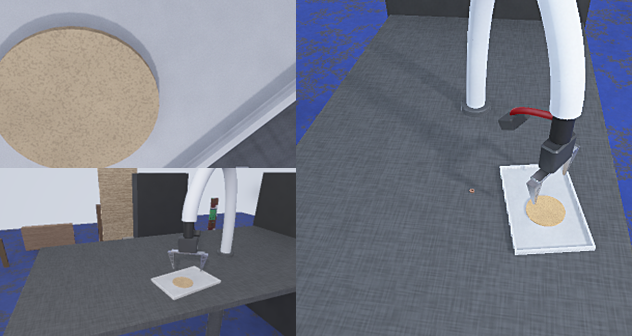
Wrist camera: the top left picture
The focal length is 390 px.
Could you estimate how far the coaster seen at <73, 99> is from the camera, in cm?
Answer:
19.8
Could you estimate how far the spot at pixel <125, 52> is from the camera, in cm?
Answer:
18.7
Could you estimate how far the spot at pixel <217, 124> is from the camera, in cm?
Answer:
21.9
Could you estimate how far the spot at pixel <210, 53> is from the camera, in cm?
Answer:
19.6
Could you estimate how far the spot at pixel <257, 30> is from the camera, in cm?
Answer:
19.2
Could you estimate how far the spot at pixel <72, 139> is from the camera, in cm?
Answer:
21.1
